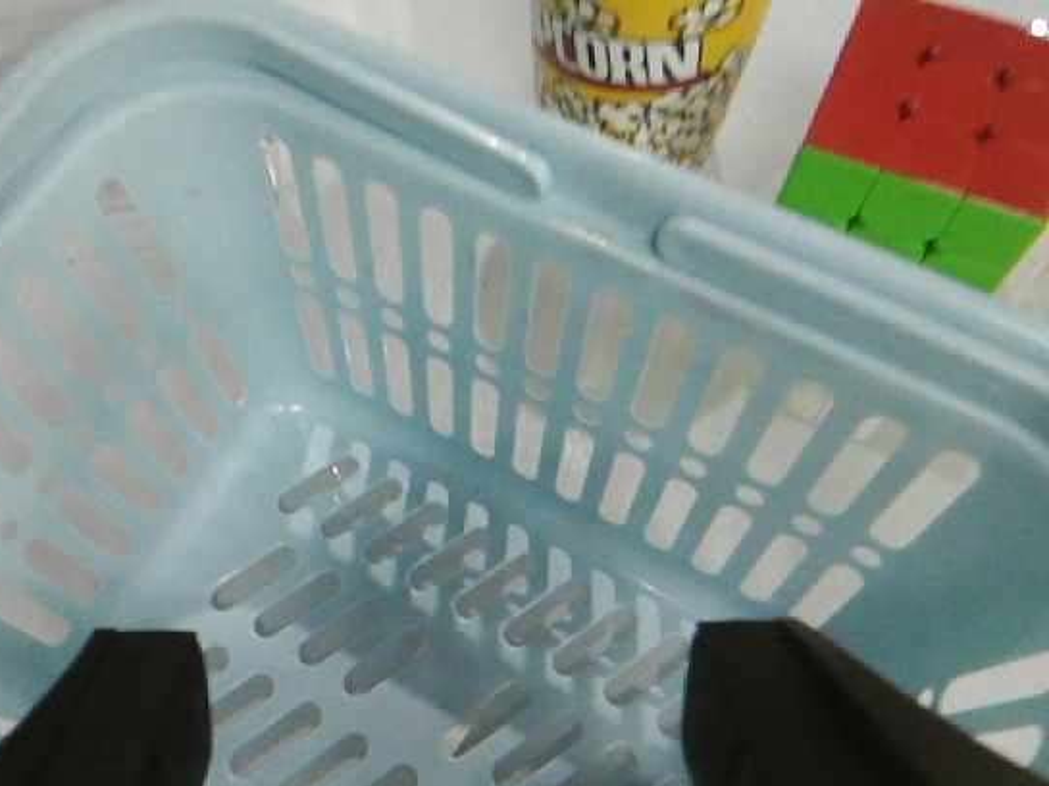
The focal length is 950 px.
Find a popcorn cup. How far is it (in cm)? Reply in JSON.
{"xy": [645, 72], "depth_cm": 37.6}
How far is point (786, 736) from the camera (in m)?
0.096
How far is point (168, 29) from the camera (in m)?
0.259
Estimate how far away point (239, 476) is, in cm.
40.3
